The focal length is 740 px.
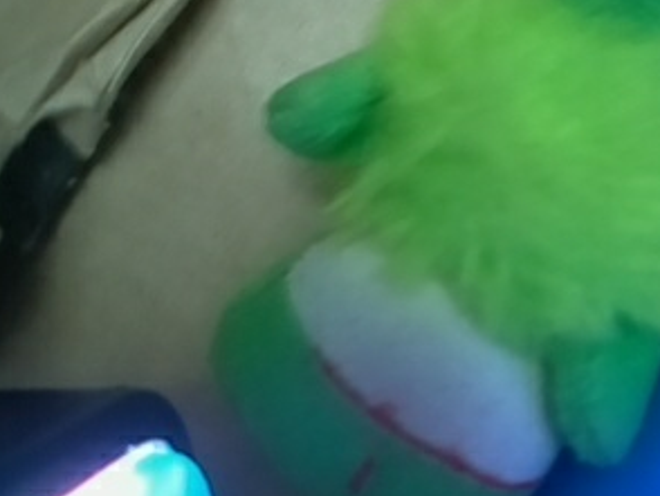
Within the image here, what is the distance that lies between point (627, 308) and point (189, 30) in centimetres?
6.2

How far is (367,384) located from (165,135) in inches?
1.77

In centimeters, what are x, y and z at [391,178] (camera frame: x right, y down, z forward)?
(0.5, -0.6, 6.7)

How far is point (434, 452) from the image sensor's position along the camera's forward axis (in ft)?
0.213

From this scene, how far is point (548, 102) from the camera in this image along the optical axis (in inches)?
2.39

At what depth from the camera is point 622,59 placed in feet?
0.195

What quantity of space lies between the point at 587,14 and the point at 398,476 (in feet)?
0.144

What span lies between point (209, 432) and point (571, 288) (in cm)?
5.4

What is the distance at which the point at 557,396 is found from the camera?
0.065 m

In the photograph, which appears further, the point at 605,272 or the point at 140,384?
the point at 140,384

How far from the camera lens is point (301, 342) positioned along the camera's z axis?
68 mm

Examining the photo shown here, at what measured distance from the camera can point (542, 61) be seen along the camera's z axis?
61 millimetres

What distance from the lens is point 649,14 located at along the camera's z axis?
0.191 ft

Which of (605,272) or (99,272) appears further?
(99,272)

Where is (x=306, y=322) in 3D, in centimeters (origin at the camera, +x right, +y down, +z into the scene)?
(-0.2, 0.7, 6.8)

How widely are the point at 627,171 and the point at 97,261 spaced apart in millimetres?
66

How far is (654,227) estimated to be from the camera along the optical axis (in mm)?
59

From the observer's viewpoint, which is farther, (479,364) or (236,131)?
(236,131)

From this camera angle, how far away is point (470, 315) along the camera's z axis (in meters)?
0.064

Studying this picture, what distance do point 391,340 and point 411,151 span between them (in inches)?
0.66

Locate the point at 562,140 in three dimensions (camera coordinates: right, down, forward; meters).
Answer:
(0.019, -0.009, 0.060)
